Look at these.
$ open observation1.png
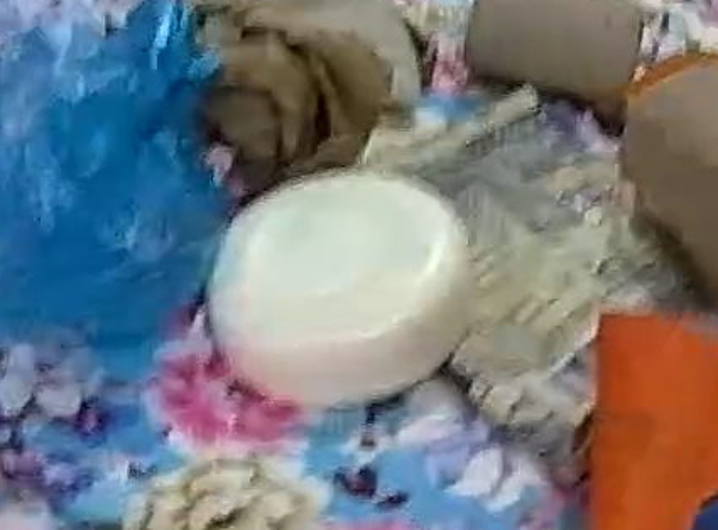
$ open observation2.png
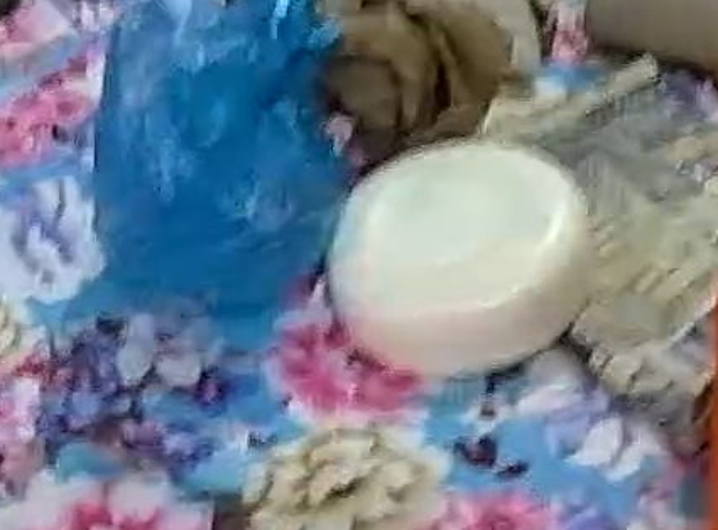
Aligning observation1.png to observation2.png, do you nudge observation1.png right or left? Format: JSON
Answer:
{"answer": "right"}
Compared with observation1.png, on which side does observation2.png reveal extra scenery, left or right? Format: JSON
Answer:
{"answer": "left"}
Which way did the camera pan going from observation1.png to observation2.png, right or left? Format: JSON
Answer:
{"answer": "left"}
